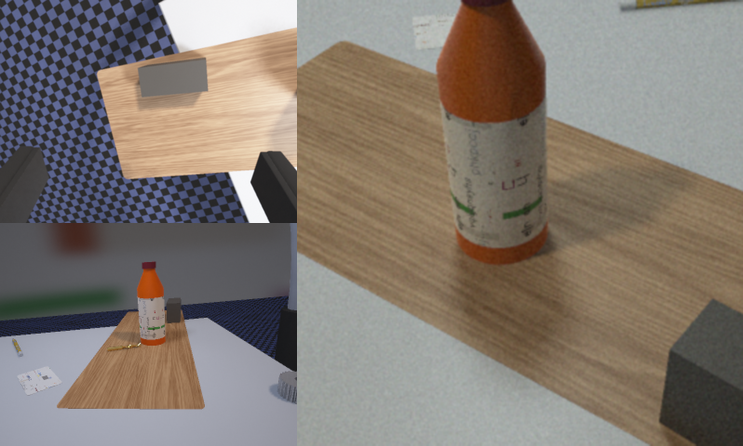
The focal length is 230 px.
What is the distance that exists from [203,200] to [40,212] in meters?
1.206

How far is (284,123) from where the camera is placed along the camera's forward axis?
13.61 inches

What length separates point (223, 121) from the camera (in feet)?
1.195

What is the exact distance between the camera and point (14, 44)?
1392 millimetres

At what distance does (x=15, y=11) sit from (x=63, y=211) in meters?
1.340

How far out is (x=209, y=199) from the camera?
1.376 metres

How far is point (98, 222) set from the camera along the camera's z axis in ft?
5.292

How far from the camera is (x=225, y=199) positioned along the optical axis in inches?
53.18

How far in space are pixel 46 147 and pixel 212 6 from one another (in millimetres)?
1488

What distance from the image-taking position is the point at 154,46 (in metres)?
1.216

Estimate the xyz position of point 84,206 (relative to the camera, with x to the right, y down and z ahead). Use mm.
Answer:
(-450, 663, 1603)

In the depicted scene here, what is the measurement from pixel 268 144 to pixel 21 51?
1.459 m

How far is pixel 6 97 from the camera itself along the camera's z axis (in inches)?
59.30

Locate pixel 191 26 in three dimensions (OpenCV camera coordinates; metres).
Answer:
(0.062, -0.122, 0.340)

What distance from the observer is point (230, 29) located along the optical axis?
33.0 cm

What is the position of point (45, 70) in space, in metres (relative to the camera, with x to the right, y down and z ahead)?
(-0.616, -0.246, 1.392)
